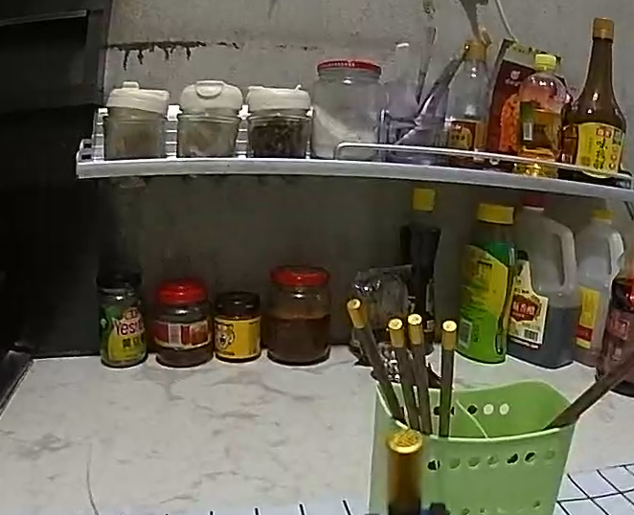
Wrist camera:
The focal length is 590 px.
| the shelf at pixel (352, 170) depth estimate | 74.5 cm |
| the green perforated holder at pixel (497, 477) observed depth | 36.7 cm |
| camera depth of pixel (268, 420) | 66.3 cm |
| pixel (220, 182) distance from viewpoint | 85.1 cm |
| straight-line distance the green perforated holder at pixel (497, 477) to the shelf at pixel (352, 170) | 46.5 cm |
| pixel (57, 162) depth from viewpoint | 77.8 cm |
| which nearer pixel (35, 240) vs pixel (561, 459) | pixel (561, 459) |
